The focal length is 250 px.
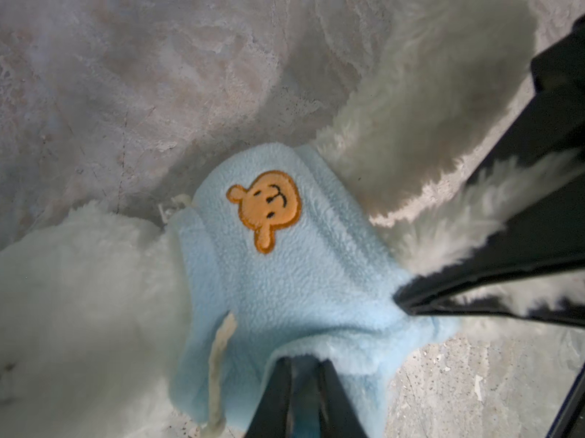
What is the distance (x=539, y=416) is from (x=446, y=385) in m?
0.101

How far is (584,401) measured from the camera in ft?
0.716

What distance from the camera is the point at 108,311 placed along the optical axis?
11.2 centimetres

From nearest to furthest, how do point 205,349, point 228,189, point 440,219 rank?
point 440,219
point 205,349
point 228,189

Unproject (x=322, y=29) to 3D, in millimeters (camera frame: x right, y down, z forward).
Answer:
(25, -144, 203)

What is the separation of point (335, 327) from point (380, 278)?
0.081 feet

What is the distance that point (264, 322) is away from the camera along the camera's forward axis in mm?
97

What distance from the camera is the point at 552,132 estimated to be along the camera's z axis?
6.6 cm

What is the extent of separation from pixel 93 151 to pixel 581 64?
10.34 inches

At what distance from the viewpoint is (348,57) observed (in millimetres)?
205

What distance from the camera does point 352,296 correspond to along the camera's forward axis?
95 millimetres

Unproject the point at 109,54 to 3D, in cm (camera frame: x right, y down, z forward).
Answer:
(-13.6, -11.5, 19.3)

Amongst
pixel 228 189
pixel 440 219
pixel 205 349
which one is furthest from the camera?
pixel 228 189

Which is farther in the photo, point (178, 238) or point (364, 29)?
point (364, 29)

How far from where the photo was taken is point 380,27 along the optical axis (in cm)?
20.6

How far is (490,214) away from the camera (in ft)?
0.230

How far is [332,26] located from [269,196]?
0.557ft

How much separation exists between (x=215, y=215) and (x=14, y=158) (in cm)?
18.4

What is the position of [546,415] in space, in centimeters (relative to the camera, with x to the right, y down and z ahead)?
(24.0, 17.2, 21.6)

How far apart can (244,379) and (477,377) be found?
9.14 inches

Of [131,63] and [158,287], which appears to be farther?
[131,63]

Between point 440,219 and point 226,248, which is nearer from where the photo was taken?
point 440,219

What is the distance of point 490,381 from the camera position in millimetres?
212
